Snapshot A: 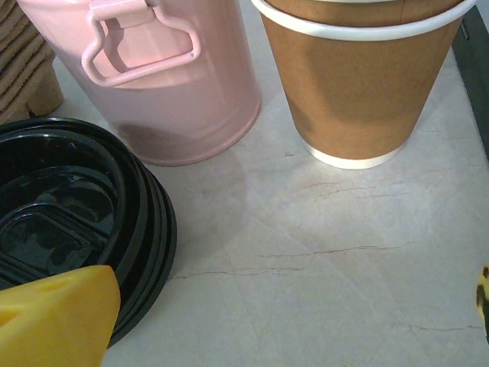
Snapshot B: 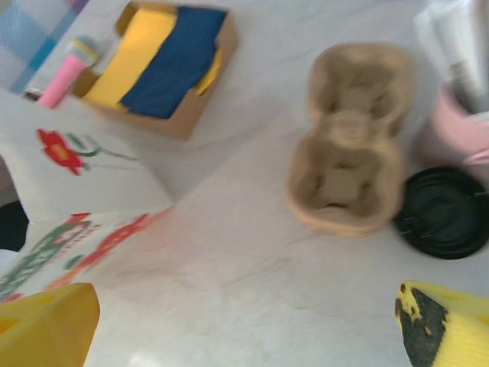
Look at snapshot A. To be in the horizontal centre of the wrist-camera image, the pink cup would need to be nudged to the right.
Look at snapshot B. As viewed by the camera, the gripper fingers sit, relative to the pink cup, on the left.
